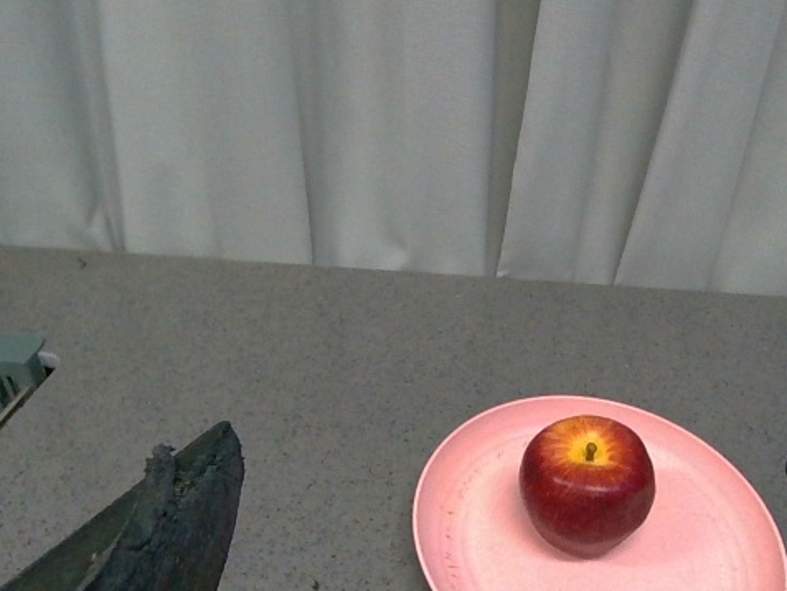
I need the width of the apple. The apple measures 0.080 meters across.
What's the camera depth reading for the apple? The distance between the camera and the apple comes out to 0.375 meters.
